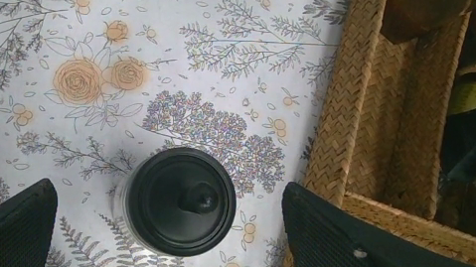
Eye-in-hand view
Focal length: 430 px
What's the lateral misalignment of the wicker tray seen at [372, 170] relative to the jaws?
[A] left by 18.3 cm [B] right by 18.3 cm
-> B
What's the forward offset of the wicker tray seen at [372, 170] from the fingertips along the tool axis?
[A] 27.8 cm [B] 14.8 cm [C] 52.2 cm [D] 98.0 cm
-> B
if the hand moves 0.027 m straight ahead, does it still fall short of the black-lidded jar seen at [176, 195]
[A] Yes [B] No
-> A
